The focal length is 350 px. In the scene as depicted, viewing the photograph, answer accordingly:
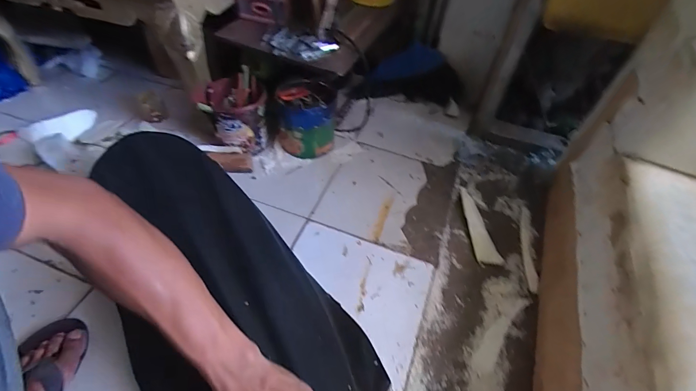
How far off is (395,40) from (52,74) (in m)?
1.010

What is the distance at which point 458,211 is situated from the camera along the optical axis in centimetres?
83.5

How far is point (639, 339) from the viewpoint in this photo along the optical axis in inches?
15.22

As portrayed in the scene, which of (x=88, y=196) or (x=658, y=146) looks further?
(x=658, y=146)

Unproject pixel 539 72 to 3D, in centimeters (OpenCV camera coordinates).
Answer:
(51.4, -32.9, 92.9)

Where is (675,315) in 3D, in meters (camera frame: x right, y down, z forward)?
(0.353, 0.129, 0.373)

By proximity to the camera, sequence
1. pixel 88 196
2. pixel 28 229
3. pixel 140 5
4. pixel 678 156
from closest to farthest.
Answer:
pixel 28 229 < pixel 88 196 < pixel 678 156 < pixel 140 5

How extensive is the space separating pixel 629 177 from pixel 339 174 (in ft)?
1.846

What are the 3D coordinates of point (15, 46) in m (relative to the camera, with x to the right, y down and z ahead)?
(-0.840, -0.377, 0.876)

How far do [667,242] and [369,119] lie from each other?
2.373 ft

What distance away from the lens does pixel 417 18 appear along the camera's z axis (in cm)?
105.3

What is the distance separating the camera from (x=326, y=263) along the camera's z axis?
70.6 centimetres

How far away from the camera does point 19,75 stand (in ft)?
3.044

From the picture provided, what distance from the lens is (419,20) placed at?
3.487ft

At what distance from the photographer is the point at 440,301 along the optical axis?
2.240ft

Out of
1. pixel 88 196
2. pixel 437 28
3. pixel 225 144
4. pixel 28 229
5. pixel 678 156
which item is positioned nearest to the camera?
pixel 28 229

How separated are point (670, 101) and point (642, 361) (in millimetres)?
401

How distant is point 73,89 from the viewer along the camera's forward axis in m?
0.983

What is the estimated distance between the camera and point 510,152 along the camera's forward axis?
98.1cm

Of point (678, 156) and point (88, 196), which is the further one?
point (678, 156)

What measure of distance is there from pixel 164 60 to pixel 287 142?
44.6cm

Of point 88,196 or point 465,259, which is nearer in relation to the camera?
point 88,196

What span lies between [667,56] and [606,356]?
48.7 centimetres
